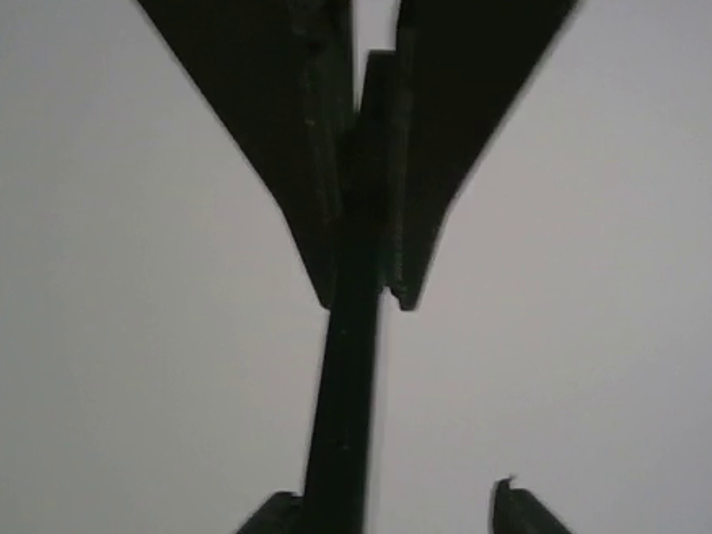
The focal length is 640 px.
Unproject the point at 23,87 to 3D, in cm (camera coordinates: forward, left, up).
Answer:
(48.4, 24.0, 13.0)

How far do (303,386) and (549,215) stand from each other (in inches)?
11.25

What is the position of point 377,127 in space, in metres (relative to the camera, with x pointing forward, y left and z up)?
(0.124, -0.004, 0.027)

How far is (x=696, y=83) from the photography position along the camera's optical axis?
0.66 m

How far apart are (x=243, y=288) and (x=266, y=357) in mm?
61

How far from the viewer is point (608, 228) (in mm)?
633

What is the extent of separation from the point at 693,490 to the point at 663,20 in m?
0.51

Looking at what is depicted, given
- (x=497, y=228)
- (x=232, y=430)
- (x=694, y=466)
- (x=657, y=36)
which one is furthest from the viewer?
(x=694, y=466)

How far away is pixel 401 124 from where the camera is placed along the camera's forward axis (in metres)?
0.09

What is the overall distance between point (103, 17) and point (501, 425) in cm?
48.8

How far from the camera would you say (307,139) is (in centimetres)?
9.2

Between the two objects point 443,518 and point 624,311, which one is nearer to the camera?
point 443,518

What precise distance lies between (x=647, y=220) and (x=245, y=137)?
0.64 metres

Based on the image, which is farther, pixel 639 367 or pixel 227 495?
pixel 639 367

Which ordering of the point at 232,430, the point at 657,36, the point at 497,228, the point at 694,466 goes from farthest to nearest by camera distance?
the point at 694,466, the point at 657,36, the point at 497,228, the point at 232,430

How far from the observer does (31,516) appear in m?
0.50

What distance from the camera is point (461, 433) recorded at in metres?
0.60

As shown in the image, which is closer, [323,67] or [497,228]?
[323,67]

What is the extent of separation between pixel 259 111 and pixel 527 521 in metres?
0.06

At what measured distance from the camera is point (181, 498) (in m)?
0.53

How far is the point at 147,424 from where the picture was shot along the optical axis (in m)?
0.52

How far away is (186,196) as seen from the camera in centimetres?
51.8

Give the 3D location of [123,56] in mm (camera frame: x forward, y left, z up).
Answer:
(501, 175, 158)
